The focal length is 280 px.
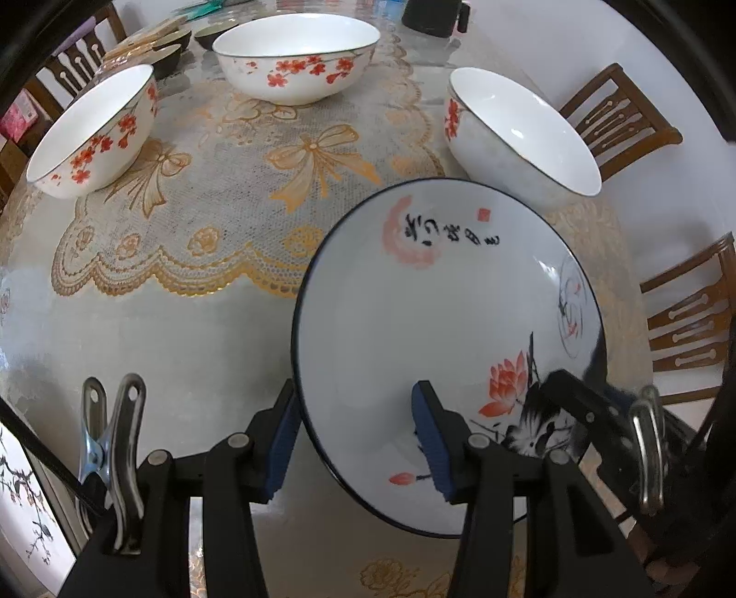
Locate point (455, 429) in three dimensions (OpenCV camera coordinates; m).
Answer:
(0.032, 0.038, 0.083)

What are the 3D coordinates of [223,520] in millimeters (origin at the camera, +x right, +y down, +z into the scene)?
(-30, 47, 46)

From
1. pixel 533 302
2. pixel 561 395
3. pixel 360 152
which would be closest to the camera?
pixel 561 395

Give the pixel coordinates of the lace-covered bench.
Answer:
[184, 331]

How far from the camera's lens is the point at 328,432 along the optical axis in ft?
0.335

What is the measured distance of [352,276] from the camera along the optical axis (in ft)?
0.410

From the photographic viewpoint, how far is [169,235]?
0.453ft

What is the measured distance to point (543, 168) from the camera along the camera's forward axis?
16.5cm

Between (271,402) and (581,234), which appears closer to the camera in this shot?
(271,402)

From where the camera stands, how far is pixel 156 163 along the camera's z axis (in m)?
0.150

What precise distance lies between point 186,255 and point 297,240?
0.065 m

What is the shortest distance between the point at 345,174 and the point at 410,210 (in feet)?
0.189

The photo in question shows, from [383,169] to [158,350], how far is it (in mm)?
175

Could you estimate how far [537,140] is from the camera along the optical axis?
16.2 centimetres

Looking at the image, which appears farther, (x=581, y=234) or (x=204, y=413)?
(x=581, y=234)

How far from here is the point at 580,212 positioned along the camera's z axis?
0.655ft

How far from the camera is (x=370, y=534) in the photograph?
0.373 feet

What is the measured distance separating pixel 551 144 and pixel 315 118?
190mm
